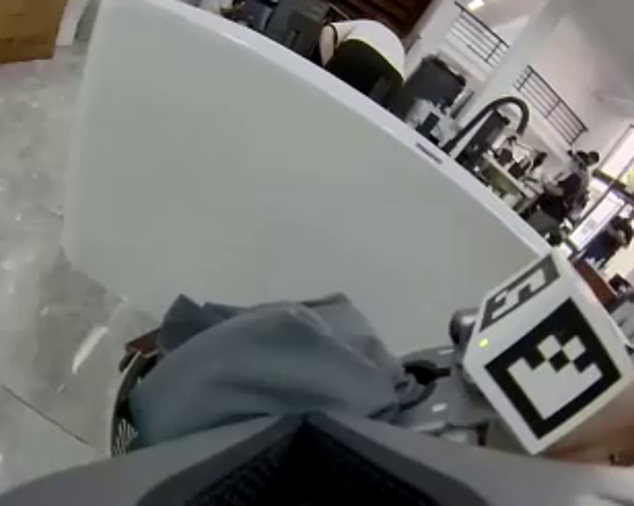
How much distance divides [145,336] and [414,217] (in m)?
0.384

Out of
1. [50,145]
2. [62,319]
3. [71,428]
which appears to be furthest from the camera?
[50,145]

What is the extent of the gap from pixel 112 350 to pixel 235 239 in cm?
34.0

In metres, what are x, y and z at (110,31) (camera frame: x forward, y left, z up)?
(0.334, 0.287, 0.320)

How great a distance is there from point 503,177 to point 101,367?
3.769 m

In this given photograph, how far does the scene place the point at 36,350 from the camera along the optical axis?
0.414 meters

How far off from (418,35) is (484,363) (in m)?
3.940

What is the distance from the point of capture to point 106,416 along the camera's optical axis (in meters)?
0.418

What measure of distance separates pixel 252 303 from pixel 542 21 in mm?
3948

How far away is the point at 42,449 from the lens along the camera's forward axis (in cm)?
31.9

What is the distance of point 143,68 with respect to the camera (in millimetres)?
359

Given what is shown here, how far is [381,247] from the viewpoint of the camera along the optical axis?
1.468 feet

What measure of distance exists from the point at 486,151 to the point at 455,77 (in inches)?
36.00

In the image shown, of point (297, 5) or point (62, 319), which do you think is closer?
point (62, 319)

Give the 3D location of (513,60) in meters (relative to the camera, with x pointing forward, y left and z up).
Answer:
(2.683, -2.063, 2.006)

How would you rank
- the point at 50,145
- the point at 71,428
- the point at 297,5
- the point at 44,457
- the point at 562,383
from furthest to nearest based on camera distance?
the point at 297,5
the point at 50,145
the point at 71,428
the point at 44,457
the point at 562,383

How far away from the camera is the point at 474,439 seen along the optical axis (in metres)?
0.144

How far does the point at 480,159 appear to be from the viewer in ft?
10.601

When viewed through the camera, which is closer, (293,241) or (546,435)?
(546,435)

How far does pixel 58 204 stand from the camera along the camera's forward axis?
66.3 cm

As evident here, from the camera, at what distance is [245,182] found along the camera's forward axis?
0.427 m

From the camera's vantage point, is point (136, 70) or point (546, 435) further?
point (136, 70)

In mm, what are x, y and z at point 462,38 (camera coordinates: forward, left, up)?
(6673, -3723, 5443)
